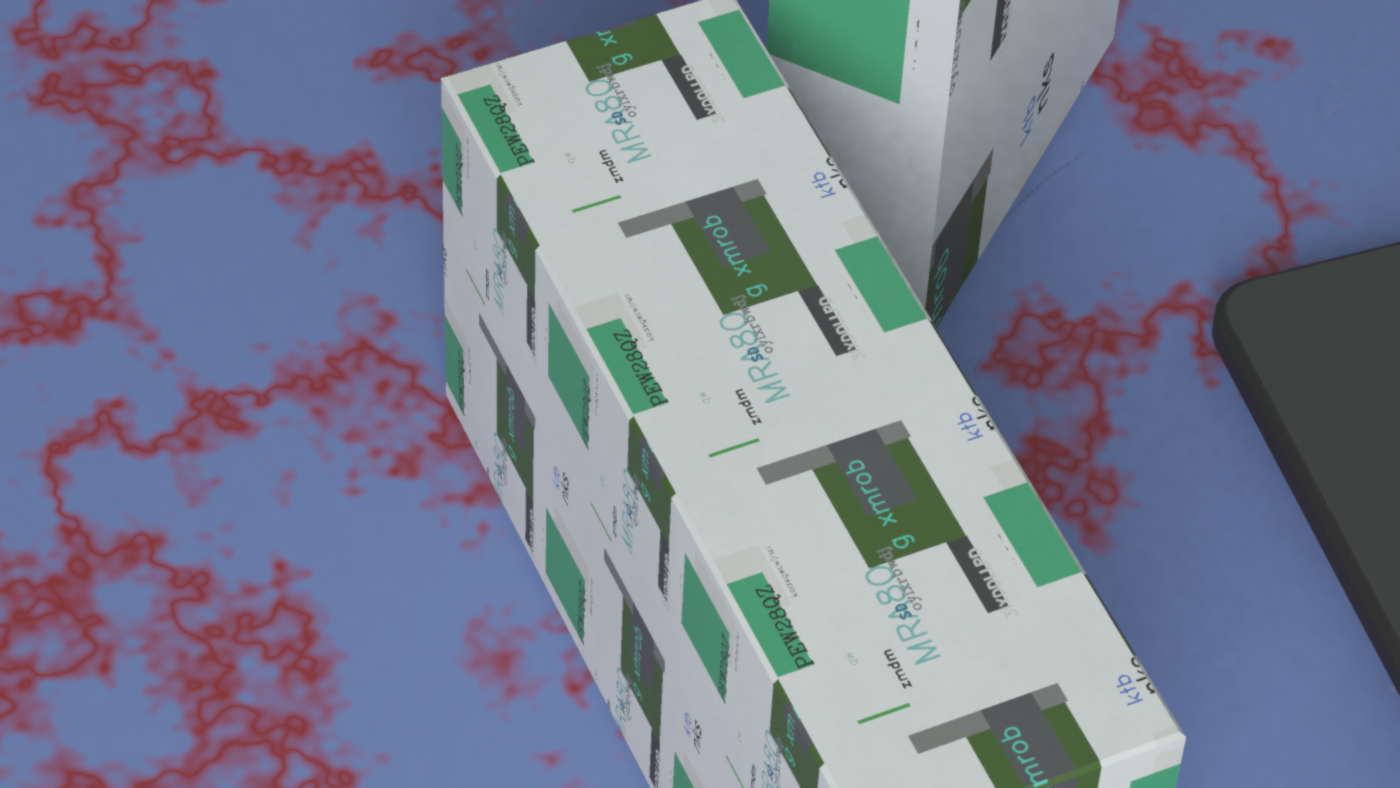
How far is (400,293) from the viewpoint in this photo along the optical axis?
85.3 cm

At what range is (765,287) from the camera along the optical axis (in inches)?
29.26

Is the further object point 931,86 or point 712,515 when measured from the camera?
point 931,86

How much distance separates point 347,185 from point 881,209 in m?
0.11

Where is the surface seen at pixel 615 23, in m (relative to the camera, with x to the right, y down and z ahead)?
(-0.017, -0.073, 0.898)

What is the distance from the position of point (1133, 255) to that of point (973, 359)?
41 mm

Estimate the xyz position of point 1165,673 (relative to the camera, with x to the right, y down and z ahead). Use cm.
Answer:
(8.2, 4.9, 80.4)

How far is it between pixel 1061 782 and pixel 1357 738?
0.415 ft

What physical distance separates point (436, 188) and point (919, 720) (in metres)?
0.22

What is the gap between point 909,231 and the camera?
82.2 cm

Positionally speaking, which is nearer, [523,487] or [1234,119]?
[523,487]

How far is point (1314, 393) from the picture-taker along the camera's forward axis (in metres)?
0.83

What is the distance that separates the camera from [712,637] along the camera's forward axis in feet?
2.36

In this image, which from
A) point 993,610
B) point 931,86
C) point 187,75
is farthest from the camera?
point 187,75

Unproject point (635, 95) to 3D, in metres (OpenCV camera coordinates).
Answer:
(-0.011, -0.050, 0.769)

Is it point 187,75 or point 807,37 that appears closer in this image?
point 807,37

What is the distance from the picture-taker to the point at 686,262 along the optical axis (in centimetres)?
74.6

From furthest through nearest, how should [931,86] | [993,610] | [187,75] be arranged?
[187,75]
[931,86]
[993,610]

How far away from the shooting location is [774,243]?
0.75 m

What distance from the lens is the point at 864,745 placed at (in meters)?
0.69

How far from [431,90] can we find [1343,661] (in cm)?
21.1

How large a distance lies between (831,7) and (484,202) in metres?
0.07

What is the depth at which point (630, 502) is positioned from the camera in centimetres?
74.0
